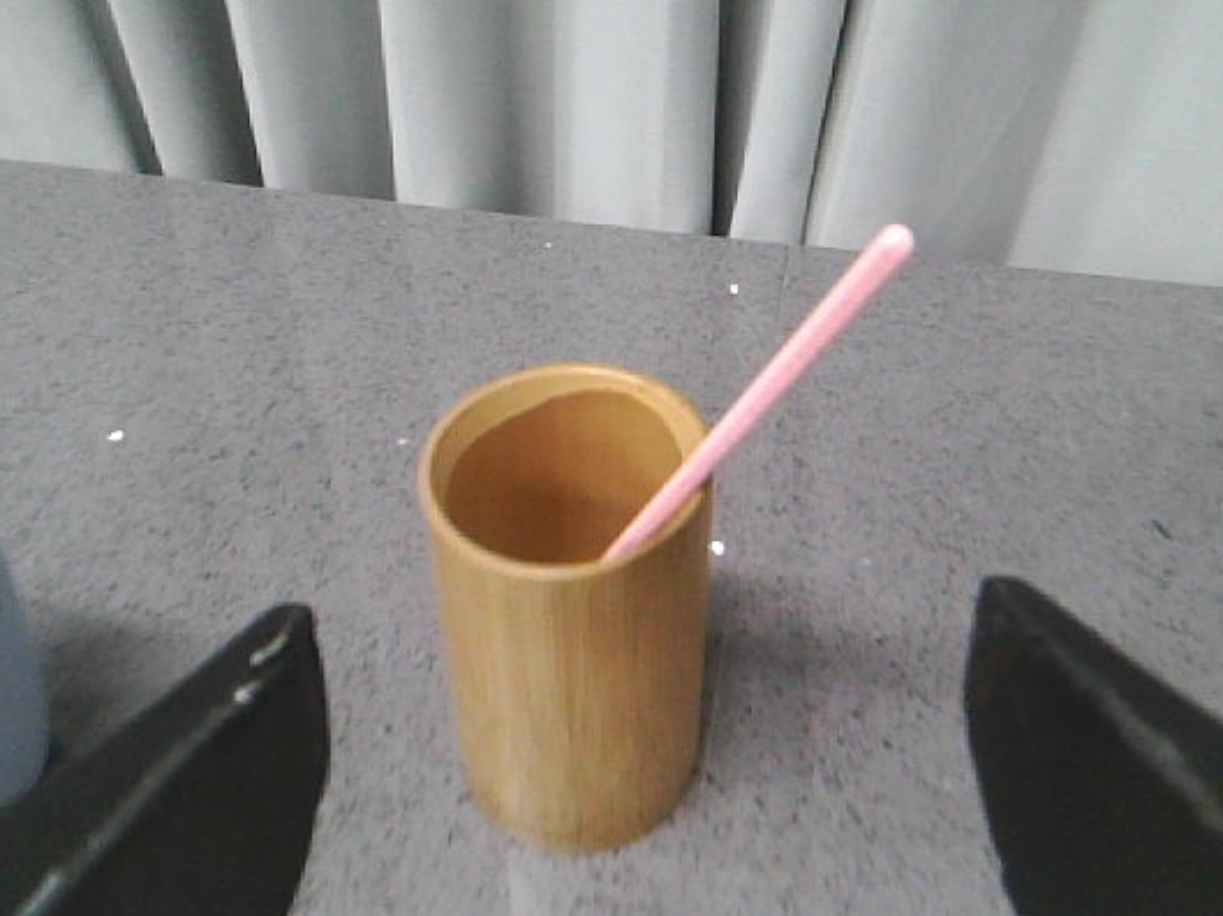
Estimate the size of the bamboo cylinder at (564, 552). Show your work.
Physical size ~ 14.6 cm
Opposite edges: (564, 366), (564, 850)
Apparent size = 850 - 366 = 484 px
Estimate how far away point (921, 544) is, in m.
0.458
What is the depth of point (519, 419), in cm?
33.4
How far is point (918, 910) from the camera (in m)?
0.341
